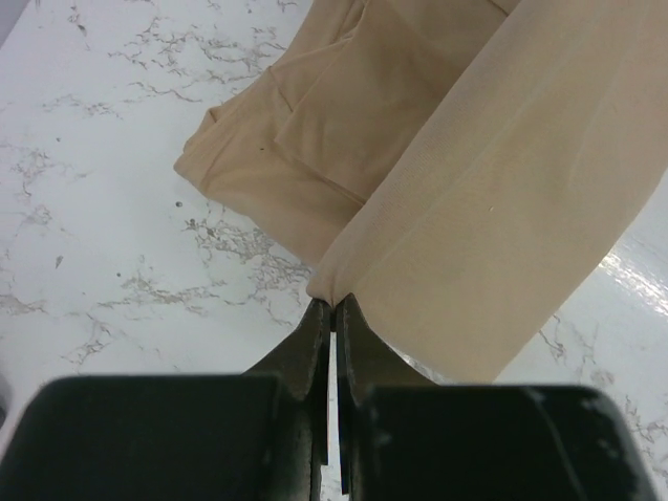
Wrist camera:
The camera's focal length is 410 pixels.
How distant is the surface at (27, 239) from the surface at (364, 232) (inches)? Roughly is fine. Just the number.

14

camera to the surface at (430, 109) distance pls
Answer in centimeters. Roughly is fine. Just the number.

27

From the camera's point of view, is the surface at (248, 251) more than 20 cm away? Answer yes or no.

yes

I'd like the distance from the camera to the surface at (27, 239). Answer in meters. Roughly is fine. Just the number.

0.36

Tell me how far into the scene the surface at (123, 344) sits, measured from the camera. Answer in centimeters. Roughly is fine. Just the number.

34

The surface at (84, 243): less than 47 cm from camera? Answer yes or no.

yes

